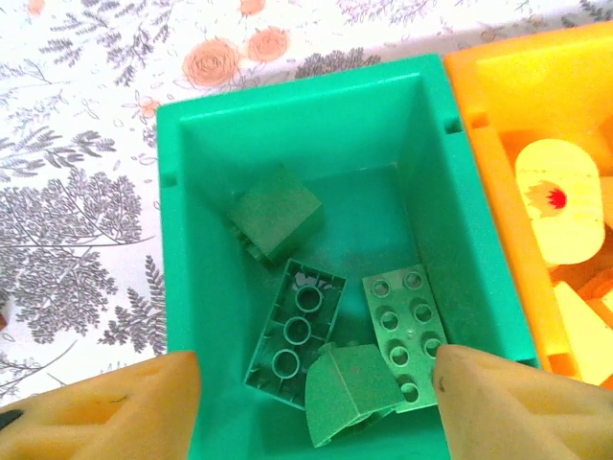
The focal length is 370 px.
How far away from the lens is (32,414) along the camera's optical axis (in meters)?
0.063

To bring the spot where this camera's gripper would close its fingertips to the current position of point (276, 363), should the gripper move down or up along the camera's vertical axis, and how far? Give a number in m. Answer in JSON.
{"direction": "down", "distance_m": 0.029}

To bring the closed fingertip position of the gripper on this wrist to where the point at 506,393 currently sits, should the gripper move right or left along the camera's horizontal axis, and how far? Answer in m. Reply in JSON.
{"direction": "right", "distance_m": 0.034}

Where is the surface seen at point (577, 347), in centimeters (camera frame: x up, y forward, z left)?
(-4.9, 15.6, -11.3)

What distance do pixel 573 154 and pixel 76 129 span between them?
0.298 metres

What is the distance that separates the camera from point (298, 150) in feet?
0.609

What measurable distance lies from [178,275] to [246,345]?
70 millimetres

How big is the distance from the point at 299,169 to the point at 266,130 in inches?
1.63

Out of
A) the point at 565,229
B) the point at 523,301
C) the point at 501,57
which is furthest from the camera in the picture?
the point at 565,229

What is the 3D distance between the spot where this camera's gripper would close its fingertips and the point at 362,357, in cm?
7.8

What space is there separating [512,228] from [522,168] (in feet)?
0.229

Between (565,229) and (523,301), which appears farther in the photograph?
(565,229)

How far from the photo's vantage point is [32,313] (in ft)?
0.712

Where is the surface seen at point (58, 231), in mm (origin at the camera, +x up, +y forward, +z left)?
(-1, 231, 157)

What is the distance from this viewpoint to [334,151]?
7.60 inches

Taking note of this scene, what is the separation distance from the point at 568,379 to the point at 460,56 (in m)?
0.128

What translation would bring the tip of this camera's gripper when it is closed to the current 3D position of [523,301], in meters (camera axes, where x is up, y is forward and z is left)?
(0.011, 0.028, -0.069)

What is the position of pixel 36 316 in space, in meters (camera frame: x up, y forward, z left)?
(-0.051, 0.216, 0.160)

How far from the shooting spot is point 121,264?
0.725ft

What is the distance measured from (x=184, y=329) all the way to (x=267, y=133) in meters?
0.091

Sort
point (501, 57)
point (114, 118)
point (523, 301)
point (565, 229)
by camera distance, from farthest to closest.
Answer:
point (114, 118)
point (565, 229)
point (501, 57)
point (523, 301)

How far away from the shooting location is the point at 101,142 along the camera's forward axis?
247 millimetres

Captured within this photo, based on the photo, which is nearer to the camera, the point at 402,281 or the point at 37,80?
the point at 402,281

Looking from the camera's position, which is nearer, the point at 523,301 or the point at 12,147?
the point at 523,301

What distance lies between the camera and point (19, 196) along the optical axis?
24.0 cm

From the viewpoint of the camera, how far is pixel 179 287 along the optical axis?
0.133 m

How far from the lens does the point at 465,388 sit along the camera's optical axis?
0.249ft
